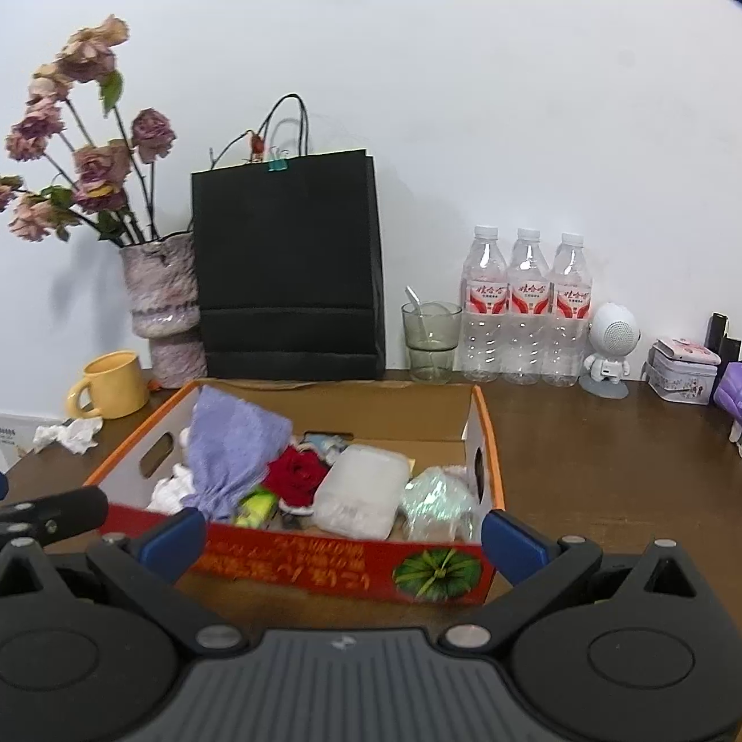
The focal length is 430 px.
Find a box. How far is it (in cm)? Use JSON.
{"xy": [434, 426], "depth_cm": 46.4}
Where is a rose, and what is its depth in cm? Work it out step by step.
Location: (294, 478)
Opposite edges: (282, 501), (306, 450)
Apparent span = √((306 − 282)² + (501 − 450)²) = 56 px
Real span ≈ 5.0 cm
Distance = focal length × real span / apparent span = 430 × 5.0 / 56 = 38.4 cm
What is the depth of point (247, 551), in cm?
28.1
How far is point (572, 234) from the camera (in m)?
0.491
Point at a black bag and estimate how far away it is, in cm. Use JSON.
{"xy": [288, 253], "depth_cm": 51.7}
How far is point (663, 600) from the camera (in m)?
0.054
